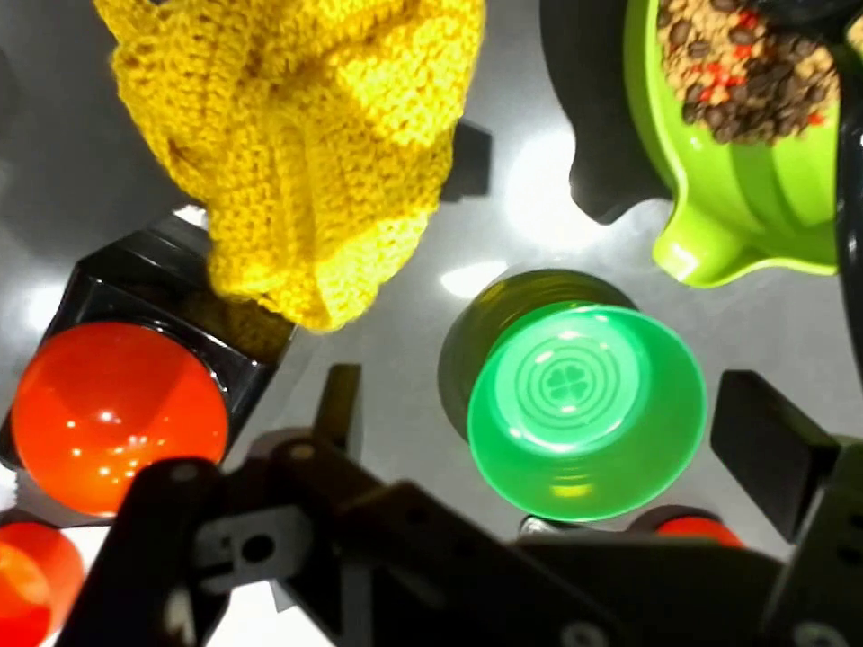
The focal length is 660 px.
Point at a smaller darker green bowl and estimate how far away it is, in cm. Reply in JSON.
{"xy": [582, 486], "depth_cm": 37.1}
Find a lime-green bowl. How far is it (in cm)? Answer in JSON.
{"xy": [784, 202], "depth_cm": 31.8}
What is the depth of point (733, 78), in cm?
30.3
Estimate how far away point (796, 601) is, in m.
0.074
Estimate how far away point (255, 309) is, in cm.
33.3
